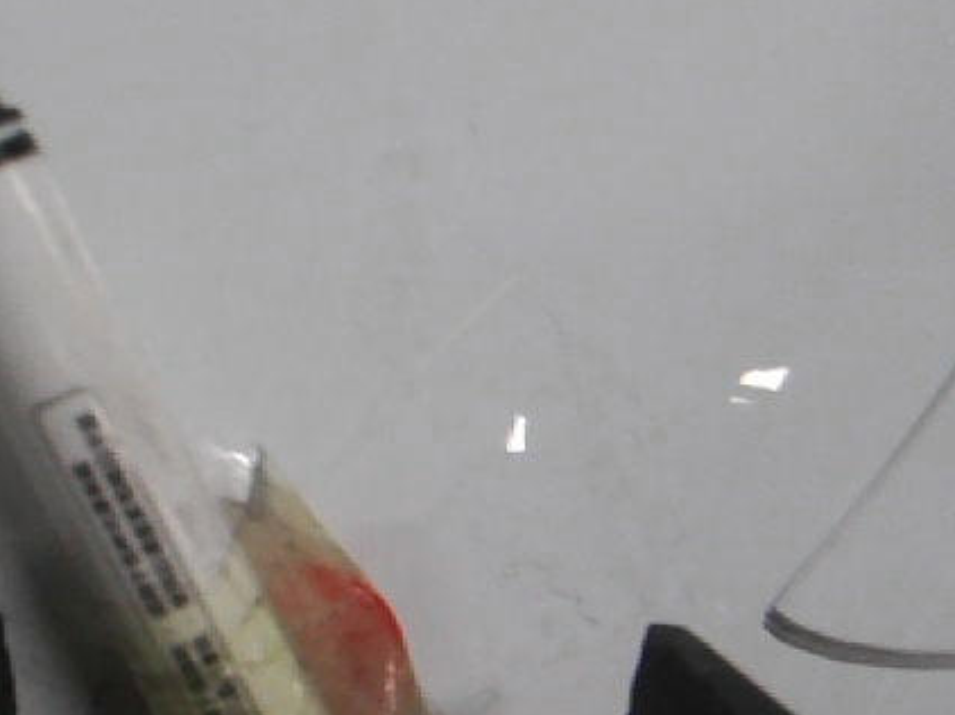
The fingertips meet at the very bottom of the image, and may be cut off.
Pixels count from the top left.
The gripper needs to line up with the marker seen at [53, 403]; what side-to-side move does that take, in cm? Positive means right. -2.5
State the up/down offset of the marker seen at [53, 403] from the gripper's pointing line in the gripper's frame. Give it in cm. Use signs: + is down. -3.3
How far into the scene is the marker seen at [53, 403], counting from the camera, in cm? 10.5
